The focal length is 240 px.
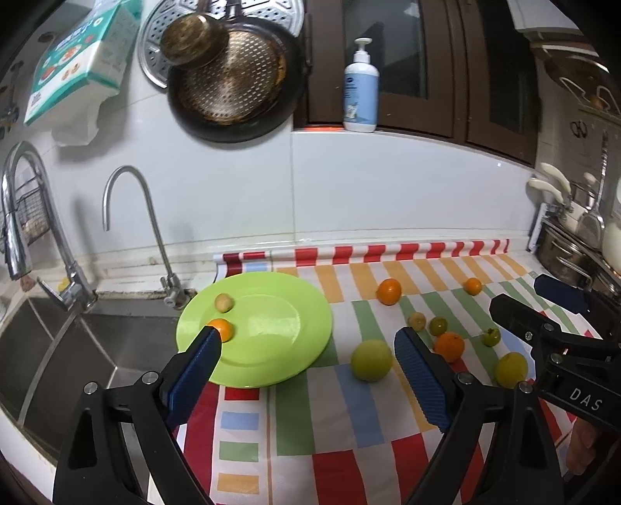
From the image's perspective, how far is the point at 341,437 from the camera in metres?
0.19

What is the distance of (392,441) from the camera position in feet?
0.60

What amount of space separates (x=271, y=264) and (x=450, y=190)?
0.41 m

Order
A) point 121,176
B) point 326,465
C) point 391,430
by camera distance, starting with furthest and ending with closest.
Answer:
point 121,176, point 391,430, point 326,465

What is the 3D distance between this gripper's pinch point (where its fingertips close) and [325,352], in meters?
0.18

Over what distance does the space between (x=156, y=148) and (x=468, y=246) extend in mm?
687

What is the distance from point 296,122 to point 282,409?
1.507ft

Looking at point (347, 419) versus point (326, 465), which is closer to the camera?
point (326, 465)

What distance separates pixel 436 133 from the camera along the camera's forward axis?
0.42 m

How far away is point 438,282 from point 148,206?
515mm

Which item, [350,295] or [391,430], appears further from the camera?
[350,295]

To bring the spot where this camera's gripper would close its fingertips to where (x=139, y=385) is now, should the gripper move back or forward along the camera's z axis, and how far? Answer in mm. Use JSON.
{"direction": "back", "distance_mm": 70}

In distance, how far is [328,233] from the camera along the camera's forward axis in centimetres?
45.7

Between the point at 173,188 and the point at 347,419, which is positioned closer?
the point at 347,419

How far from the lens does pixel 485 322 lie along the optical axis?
1.016ft

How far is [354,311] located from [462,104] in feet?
1.75

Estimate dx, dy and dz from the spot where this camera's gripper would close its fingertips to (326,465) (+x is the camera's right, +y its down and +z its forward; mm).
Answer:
(18, 156, 36)

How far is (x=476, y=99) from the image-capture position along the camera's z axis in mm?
363

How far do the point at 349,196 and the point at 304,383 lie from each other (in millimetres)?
321

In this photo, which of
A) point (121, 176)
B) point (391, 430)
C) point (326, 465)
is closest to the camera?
point (326, 465)

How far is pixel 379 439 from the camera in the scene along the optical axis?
0.19 m

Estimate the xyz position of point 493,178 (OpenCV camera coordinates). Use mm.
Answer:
(441, -203, 413)

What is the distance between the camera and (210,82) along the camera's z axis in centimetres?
25.1

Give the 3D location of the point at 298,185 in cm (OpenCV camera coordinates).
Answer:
(-1.7, -13.7, 40.1)

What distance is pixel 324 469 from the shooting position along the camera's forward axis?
163mm

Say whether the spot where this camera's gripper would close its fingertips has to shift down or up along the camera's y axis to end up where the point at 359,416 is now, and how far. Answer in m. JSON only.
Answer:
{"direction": "down", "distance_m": 0.127}

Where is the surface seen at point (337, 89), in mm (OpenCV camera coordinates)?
(57, -335, 367)
